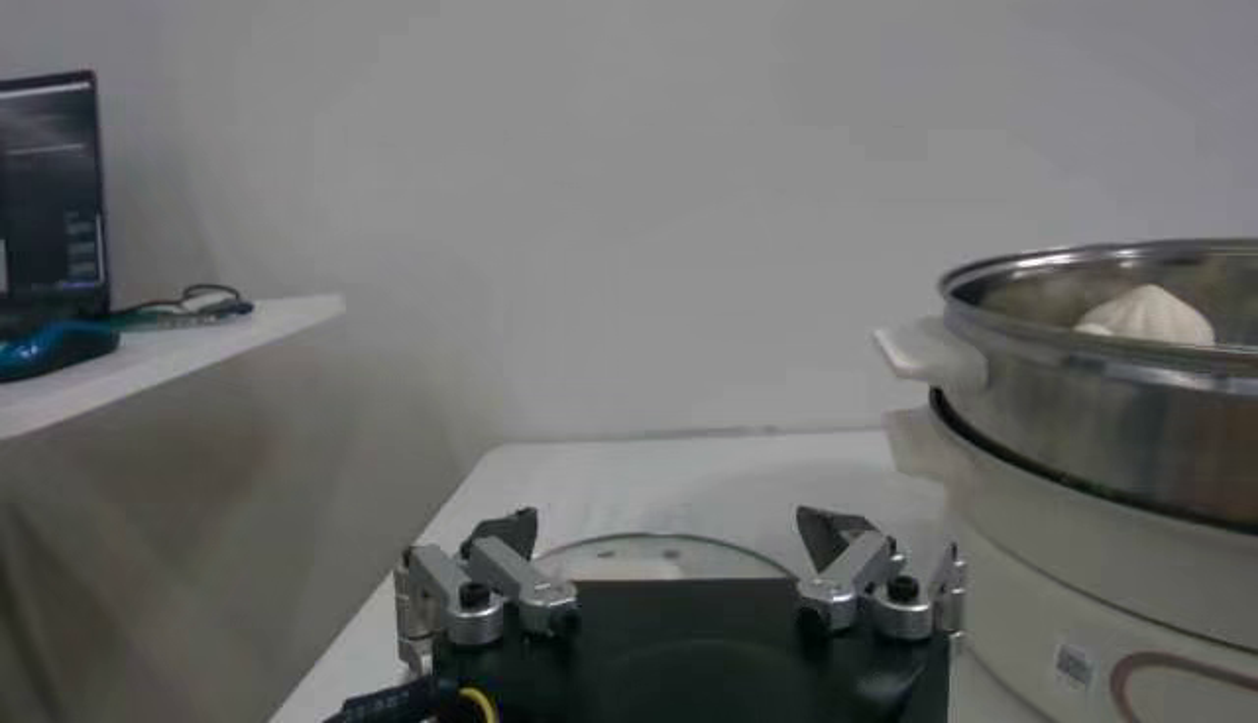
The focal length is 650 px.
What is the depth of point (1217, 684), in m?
0.269
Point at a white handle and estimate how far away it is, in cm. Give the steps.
Position in the image: (932, 358)
Endpoints: (883, 353), (981, 353)
Size in the image = 981 - 883 = 98 px
Physical size ≈ 5.0 cm
Depth = focal length * physical size / size in the image = 650 * 5.0 / 98 = 33.2 cm
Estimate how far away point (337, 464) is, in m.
0.844
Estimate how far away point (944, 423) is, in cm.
37.1
